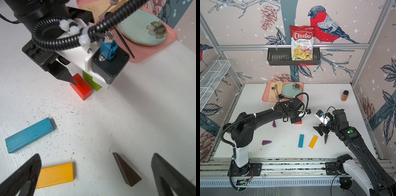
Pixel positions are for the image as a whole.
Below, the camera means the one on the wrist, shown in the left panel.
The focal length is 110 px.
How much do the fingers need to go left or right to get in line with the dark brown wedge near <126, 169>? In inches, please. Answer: 2.2 in to the right
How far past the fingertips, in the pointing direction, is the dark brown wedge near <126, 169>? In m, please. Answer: Approximately 0.072 m
